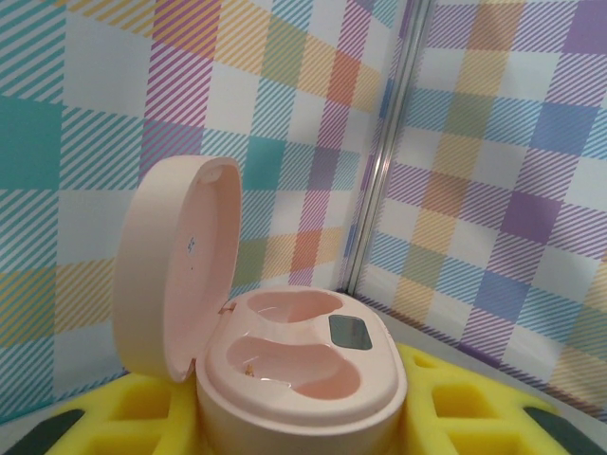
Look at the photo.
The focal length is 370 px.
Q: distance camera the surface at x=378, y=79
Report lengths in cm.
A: 81.5 cm
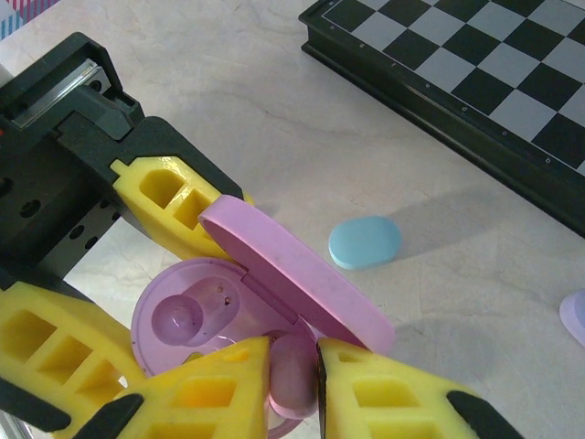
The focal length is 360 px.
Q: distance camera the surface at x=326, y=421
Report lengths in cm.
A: 7.5 cm
